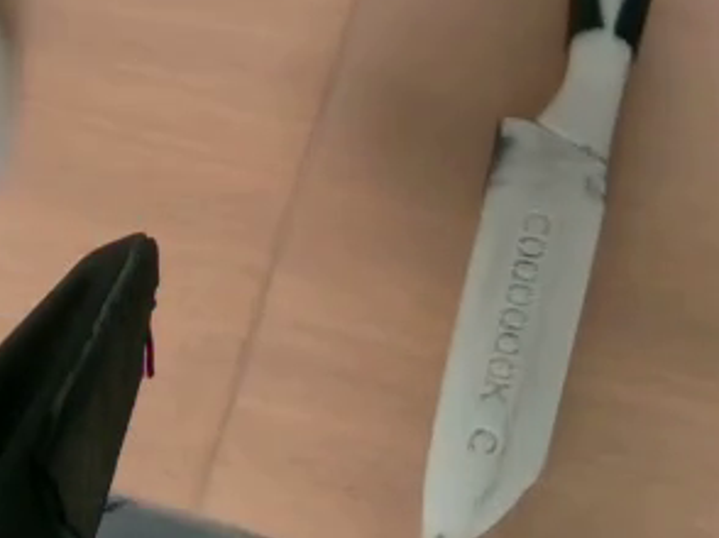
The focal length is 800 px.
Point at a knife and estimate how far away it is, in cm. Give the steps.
Location: (546, 309)
Endpoints: (485, 200), (600, 227)
Size in pixels = √((600 - 485)² + (227 - 200)²) = 118 px
True size ≈ 4.3 cm
Distance from the camera = focal length × true size / size in pixels = 800 × 4.3 / 118 = 29.2 cm
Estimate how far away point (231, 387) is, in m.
0.308
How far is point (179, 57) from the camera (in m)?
0.346
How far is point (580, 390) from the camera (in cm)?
29.6
